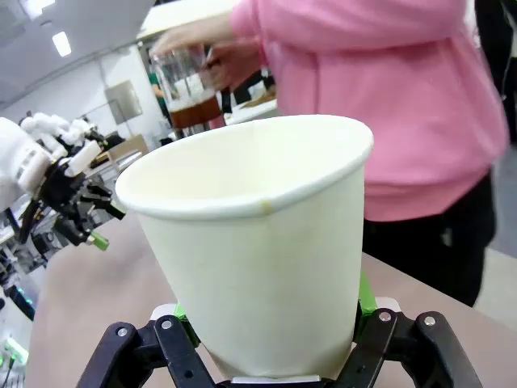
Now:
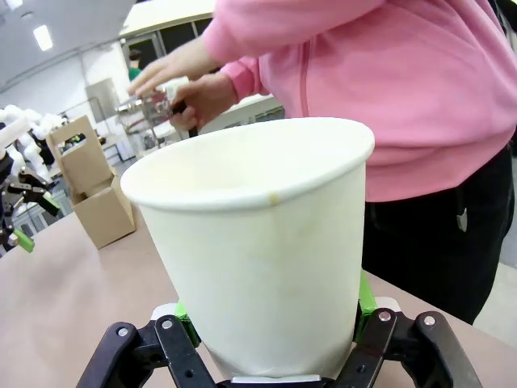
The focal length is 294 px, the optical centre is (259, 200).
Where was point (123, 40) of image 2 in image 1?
[140, 43]
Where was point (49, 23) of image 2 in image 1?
[68, 30]
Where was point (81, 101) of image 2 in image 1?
[101, 104]
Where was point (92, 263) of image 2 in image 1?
[154, 258]
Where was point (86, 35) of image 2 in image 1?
[104, 39]
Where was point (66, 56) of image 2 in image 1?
[84, 61]
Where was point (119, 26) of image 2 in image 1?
[136, 29]
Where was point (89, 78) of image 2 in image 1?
[108, 81]
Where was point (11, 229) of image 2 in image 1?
[89, 232]
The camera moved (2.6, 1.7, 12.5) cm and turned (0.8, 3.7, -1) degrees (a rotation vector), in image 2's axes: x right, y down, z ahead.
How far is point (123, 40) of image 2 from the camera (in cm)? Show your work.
Match in image 1: (140, 43)
Lens distortion: too large to triangulate
Depth ≈ 493.3 cm
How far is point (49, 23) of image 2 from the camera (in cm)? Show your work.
Match in image 1: (68, 30)
Lens distortion: too large to triangulate
Depth ≈ 270.8 cm
